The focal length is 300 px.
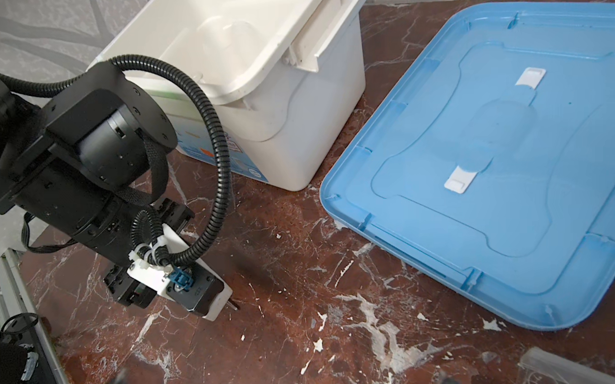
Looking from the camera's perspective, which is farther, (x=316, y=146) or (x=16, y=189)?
(x=316, y=146)

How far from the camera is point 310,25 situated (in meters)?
0.279

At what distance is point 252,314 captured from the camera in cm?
31.8

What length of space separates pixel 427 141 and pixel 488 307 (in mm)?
178

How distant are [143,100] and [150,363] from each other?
10.83 inches

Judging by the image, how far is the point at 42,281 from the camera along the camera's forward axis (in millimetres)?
474

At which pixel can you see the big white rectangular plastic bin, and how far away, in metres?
[279, 99], 0.285 metres

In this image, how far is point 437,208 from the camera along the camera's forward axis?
31.3 cm

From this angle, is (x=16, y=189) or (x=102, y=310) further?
(x=102, y=310)

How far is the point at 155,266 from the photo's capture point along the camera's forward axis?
0.798 feet

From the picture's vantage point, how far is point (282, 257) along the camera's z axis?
0.346 meters

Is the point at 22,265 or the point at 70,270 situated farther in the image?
the point at 22,265

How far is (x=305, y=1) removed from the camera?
27.1 centimetres

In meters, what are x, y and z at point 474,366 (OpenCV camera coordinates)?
(0.127, 0.127, 0.239)

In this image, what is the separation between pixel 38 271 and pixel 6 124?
44.5cm

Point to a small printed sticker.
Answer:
(191, 142)

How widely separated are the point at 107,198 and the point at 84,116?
7.2 centimetres

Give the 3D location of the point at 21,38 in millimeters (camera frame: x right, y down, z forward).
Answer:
(-516, -258, 522)

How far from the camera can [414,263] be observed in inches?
11.13

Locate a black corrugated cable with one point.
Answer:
[220,164]
